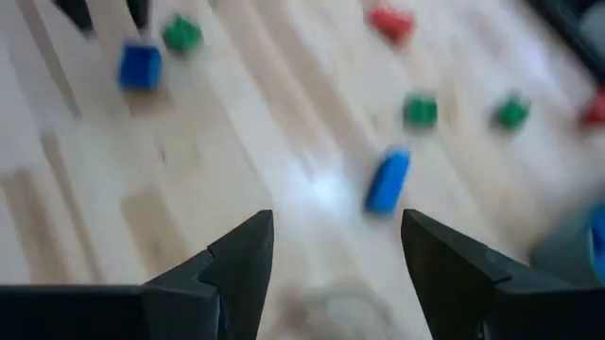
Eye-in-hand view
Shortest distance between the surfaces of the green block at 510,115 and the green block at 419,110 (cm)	8.2 cm
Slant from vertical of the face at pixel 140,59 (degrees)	89 degrees
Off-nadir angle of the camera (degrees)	17 degrees
